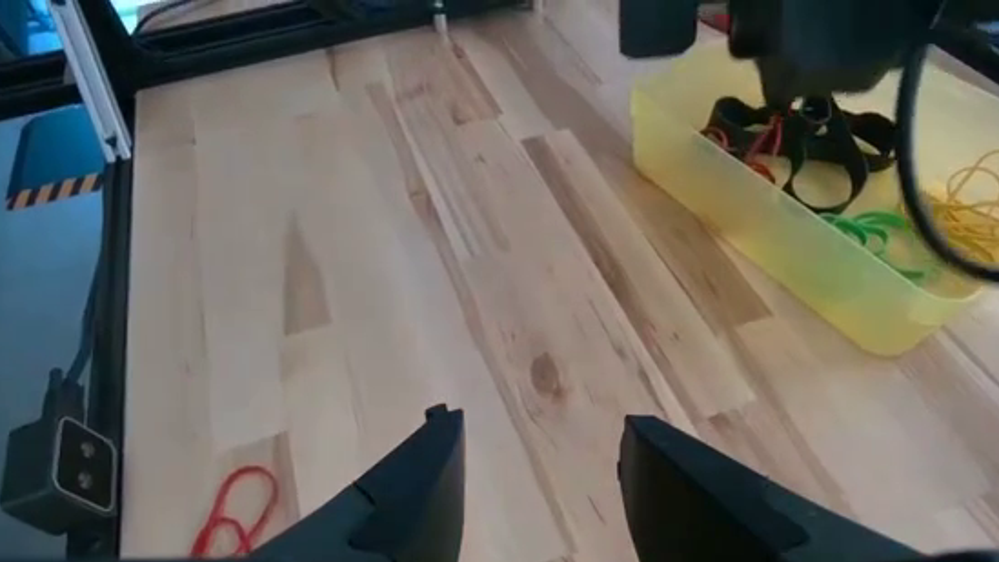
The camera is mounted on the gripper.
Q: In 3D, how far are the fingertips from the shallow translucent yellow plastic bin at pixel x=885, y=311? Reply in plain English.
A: I'd put it at 29.8 cm.
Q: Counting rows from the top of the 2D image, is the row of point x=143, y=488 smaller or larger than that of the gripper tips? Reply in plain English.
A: The row number is larger for point x=143, y=488.
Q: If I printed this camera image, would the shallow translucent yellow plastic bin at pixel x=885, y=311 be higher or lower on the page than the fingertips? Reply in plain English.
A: The shallow translucent yellow plastic bin at pixel x=885, y=311 is higher in the camera image.
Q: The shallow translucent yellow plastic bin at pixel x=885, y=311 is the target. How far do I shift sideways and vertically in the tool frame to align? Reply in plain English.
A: Go 20.4 cm to the right and 4.9 cm down.
